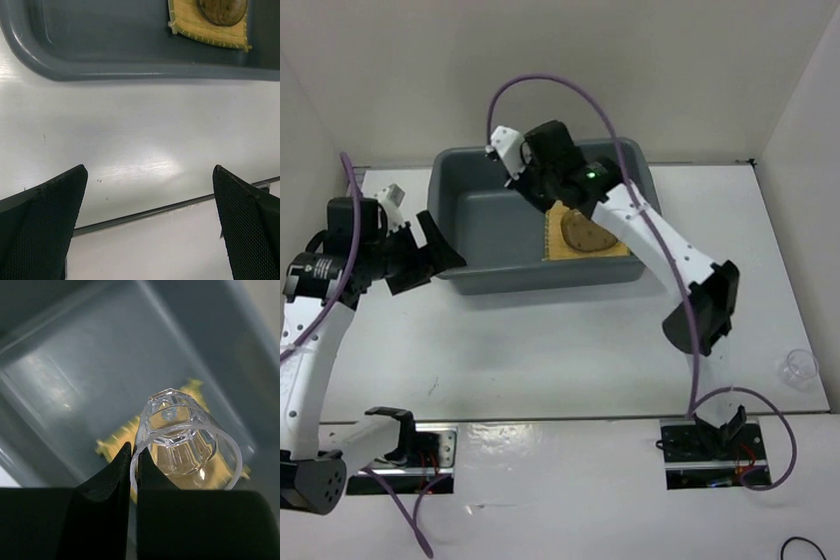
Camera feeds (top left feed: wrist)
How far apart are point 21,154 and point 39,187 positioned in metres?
0.28

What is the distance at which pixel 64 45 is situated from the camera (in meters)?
0.34

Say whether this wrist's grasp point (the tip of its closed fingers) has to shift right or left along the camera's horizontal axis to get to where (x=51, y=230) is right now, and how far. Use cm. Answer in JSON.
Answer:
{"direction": "left", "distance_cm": 4.4}

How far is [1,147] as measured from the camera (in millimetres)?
336

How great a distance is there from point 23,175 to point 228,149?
17.98 inches

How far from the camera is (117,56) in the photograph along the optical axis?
1.262 ft

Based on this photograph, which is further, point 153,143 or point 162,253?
point 162,253

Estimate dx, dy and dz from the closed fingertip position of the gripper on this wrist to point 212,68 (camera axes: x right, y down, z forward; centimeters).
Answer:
(9.2, -11.4, 15.3)

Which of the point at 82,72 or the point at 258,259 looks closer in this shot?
the point at 258,259

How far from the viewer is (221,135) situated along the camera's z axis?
54.6 cm

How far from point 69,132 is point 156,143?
16.8 cm

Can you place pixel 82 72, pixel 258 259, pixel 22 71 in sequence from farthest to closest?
pixel 22 71, pixel 82 72, pixel 258 259

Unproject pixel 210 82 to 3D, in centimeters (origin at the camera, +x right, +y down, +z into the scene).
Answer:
(15.7, -12.8, 49.7)

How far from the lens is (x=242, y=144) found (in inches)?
23.32

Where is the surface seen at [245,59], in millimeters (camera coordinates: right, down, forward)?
(244, -188, 513)

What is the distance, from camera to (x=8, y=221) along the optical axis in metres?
0.07

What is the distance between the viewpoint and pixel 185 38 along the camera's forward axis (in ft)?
1.43

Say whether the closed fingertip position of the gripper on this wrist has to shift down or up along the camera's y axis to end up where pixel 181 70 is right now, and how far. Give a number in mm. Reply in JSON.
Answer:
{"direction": "up", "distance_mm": 104}

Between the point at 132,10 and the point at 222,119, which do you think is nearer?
the point at 132,10

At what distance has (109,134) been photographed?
0.41 metres

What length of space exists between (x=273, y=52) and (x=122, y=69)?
0.39 meters

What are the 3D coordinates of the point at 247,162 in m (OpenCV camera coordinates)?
(0.302, 0.065, 0.620)

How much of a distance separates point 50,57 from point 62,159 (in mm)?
200

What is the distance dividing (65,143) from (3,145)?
8.3 centimetres

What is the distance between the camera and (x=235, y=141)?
57.5 cm

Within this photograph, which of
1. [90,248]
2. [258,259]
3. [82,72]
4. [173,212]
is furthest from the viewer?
[173,212]

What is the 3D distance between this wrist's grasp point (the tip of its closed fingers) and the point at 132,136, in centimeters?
28.4
